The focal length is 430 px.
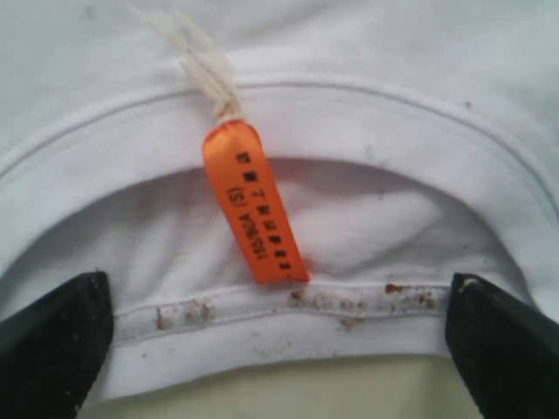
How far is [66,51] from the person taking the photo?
99 millimetres

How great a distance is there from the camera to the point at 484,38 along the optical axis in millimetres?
104

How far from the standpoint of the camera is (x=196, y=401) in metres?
0.138

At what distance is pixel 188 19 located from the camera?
9.9 centimetres

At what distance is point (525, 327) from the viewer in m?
0.088

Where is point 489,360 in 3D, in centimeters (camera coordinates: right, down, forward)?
(4.9, 3.9, 10.0)

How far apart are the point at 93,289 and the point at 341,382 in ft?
0.268

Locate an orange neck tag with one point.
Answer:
[254, 205]

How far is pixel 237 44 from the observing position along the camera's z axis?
0.337 ft

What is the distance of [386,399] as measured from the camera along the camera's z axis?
0.142 meters

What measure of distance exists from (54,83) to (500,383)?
121 mm

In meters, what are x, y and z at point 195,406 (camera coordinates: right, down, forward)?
(-0.026, 0.069, 0.139)

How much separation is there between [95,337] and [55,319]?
20 millimetres

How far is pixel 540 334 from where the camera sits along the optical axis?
0.278 feet

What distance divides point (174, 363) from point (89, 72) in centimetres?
8.1

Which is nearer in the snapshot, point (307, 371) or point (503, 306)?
point (503, 306)

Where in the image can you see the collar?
[288,319]
